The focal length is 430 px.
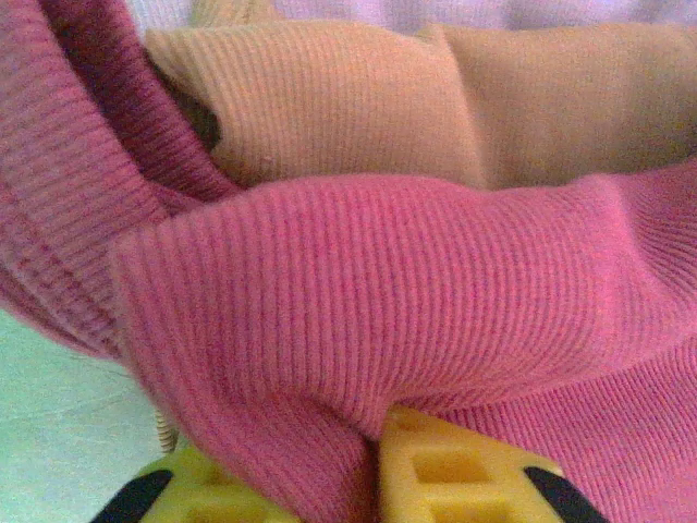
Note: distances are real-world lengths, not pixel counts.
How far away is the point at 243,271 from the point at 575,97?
0.361ft

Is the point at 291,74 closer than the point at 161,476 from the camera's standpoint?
No

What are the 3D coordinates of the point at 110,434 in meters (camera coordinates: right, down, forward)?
(-0.066, 0.048, 0.120)

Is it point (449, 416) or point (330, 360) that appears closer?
point (330, 360)

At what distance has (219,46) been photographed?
8.5cm

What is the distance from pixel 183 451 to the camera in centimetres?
6.9

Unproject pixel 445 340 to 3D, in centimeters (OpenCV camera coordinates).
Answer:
(1.6, 1.2, 6.7)

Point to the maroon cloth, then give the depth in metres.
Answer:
[414,294], 0.065 metres

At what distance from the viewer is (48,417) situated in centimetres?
11.3

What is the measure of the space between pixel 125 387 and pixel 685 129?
17.9 cm

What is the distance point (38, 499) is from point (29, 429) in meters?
0.02

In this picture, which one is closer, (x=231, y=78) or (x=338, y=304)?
(x=338, y=304)

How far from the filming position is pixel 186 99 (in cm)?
8.9

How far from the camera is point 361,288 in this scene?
0.06 metres

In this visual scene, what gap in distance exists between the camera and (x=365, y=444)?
2.74 inches

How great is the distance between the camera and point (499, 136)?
11.9 cm

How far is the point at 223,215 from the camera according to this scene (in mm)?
61
